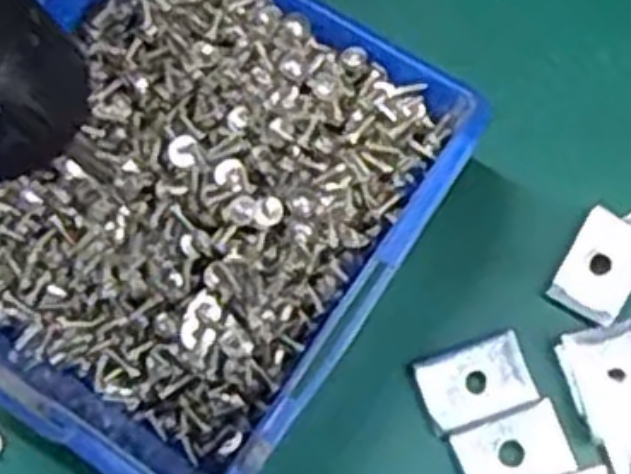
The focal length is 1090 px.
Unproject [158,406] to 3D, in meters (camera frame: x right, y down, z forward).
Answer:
(-0.038, 0.041, 0.271)

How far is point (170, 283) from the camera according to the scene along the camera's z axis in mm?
271

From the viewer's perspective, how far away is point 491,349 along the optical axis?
288 mm

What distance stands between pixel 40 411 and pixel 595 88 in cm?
18.2

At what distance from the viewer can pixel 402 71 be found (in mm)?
273

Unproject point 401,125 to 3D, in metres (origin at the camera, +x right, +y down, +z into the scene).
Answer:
(0.021, -0.028, 0.268)

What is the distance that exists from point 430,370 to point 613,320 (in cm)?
5.0

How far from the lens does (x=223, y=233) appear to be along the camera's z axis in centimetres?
26.8

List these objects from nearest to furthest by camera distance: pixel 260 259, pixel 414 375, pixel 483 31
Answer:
pixel 260 259
pixel 414 375
pixel 483 31

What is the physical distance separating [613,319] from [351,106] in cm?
9.0

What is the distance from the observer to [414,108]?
0.270m

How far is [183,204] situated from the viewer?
0.270m

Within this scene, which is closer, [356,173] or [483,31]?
[356,173]

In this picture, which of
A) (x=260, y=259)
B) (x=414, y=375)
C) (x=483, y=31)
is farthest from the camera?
(x=483, y=31)

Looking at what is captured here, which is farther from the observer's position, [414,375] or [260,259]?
[414,375]

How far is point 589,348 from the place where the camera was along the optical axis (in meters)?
0.284

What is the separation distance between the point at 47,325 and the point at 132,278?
0.076ft

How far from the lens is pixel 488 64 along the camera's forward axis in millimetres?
319

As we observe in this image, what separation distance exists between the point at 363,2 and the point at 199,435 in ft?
0.460

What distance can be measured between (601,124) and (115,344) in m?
0.151

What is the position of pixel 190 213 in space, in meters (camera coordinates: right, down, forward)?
(-0.030, -0.006, 0.270)

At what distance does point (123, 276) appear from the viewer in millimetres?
271

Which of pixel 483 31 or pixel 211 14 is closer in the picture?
pixel 211 14
